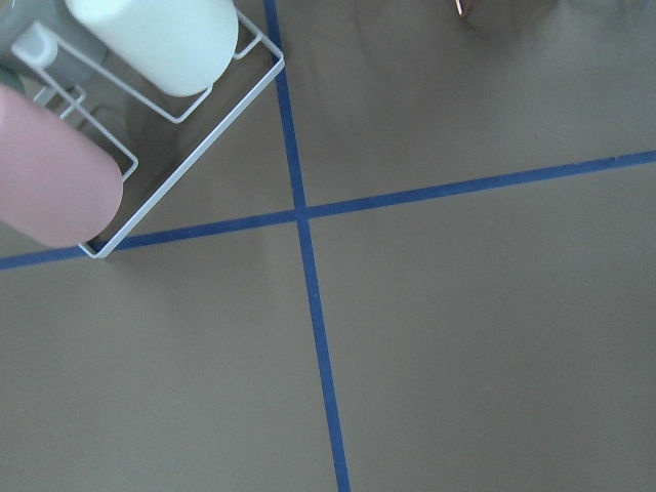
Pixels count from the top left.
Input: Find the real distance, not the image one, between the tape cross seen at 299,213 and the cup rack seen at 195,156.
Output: 10.0 centimeters
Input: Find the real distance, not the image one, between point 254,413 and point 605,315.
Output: 30.2 centimeters
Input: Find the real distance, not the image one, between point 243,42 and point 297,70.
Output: 5.3 centimeters
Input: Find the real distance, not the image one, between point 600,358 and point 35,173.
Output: 43.5 centimeters
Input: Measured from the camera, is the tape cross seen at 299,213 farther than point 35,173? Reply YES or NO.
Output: YES
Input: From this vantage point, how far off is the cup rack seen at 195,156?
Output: 40.2 centimeters
